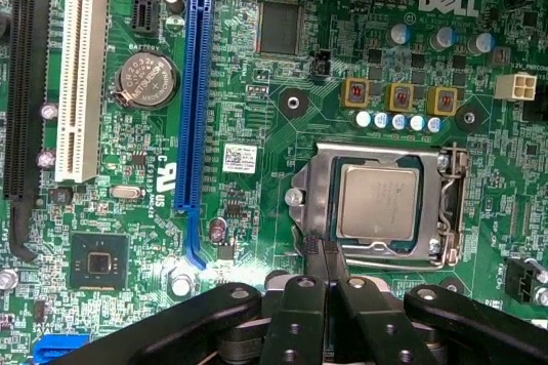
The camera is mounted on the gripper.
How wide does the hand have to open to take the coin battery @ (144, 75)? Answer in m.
Approximately 0.02 m
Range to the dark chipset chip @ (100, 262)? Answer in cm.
Approximately 16 cm
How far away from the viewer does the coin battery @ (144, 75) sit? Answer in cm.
Approximately 15 cm
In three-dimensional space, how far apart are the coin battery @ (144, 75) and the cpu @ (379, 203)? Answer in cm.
Approximately 10 cm
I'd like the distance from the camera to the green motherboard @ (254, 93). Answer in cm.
Approximately 16 cm
